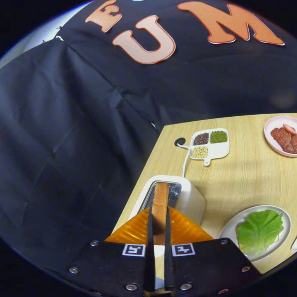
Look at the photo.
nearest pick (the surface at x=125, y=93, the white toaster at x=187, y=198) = the white toaster at x=187, y=198
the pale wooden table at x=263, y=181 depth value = 28 cm
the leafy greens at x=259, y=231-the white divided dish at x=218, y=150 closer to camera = the leafy greens
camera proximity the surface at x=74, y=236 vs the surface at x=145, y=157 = the surface at x=74, y=236
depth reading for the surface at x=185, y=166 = 50 cm
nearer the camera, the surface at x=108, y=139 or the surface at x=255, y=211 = the surface at x=255, y=211
